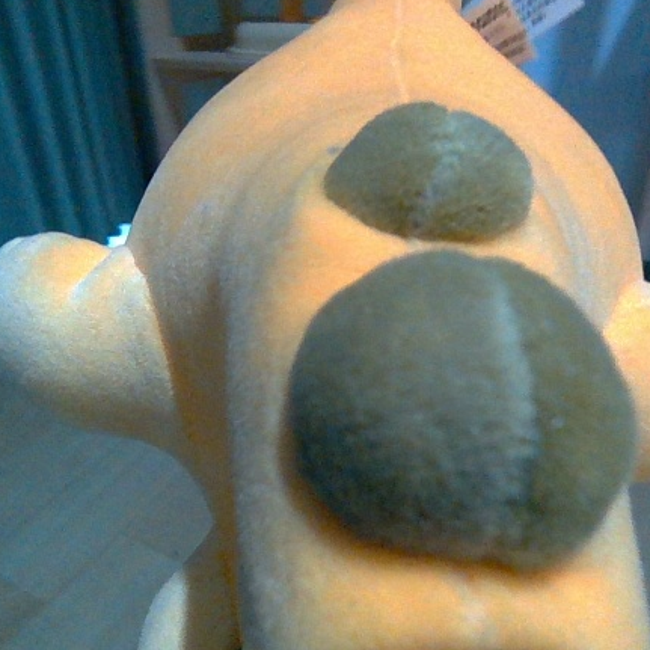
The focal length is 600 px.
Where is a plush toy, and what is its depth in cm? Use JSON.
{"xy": [420, 368], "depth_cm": 4.8}
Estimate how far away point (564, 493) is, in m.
0.05
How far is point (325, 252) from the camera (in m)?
0.06
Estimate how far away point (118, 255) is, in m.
0.12
